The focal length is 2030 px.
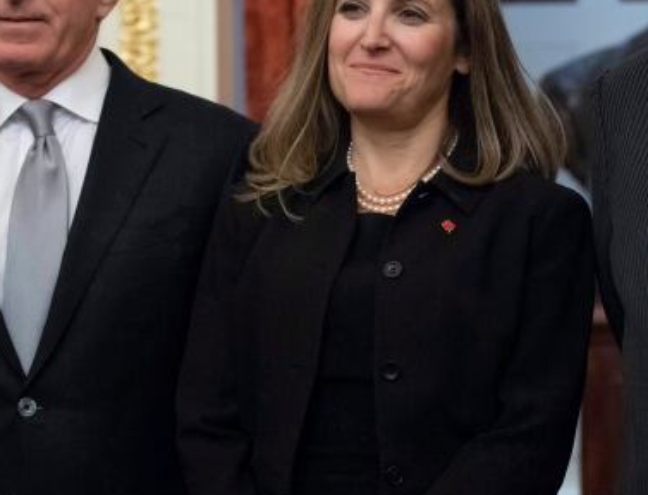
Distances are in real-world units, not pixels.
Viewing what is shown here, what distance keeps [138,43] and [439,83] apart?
93.1 inches

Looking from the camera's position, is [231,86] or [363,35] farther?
[231,86]

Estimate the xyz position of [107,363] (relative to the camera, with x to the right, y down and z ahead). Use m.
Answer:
(-0.30, 0.16, 2.87)

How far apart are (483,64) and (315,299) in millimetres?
430

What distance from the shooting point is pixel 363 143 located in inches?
114

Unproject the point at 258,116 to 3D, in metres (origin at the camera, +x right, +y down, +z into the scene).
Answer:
(-0.17, -0.34, 5.21)

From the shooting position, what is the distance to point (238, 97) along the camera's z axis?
528cm

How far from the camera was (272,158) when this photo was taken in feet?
9.57

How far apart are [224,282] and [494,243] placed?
386mm

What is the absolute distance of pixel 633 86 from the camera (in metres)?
2.94

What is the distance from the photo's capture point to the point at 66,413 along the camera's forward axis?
2857mm

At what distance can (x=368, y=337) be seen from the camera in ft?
9.00

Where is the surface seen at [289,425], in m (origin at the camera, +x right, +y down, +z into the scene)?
(-0.05, 0.24, 2.72)

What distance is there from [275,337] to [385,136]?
0.34 meters

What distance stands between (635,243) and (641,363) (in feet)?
0.56

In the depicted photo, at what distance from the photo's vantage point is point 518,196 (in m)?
2.80

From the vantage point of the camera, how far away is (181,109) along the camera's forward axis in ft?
10.0

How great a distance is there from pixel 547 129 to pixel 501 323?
0.34 m

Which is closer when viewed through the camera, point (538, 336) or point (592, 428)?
point (538, 336)

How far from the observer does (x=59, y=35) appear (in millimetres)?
2974

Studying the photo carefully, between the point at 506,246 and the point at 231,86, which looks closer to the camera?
the point at 506,246
